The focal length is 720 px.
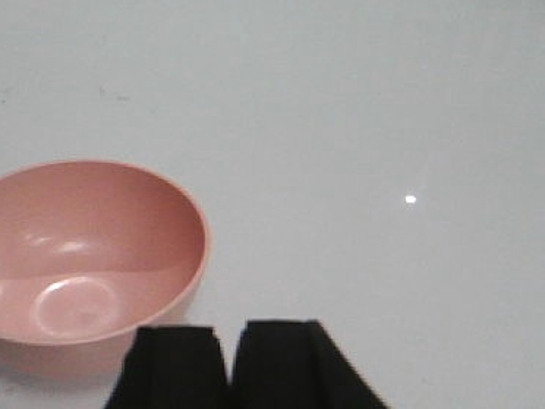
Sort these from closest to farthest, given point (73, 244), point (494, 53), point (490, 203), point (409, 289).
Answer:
point (73, 244), point (409, 289), point (490, 203), point (494, 53)

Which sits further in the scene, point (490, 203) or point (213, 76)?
point (213, 76)

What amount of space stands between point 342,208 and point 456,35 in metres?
0.311

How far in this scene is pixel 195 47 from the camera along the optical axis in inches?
25.42

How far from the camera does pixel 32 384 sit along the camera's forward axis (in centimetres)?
34.8

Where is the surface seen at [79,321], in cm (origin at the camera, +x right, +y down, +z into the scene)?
(-10.0, 6.1, 37.1)

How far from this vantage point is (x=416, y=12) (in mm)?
749

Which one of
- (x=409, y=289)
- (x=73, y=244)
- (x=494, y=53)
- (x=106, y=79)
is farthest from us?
(x=494, y=53)

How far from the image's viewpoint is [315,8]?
73.8cm

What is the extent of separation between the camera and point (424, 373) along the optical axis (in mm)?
383

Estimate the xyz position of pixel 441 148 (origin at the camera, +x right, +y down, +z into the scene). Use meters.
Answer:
(0.126, -0.042, 0.552)

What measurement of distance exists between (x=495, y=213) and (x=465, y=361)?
5.39 inches

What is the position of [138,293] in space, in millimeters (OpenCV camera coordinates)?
(-72, 48, 386)

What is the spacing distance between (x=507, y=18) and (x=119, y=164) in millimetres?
507

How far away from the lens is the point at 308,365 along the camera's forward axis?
99mm

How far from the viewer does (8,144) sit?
0.501 metres

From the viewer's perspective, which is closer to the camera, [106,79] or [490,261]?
[490,261]

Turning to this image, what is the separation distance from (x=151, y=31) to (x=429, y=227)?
0.335m

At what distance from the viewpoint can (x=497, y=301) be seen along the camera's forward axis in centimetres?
43.0

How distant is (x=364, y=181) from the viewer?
0.509m

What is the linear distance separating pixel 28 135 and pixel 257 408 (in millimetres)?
463

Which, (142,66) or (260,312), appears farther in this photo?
(142,66)

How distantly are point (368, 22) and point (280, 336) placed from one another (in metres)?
0.651
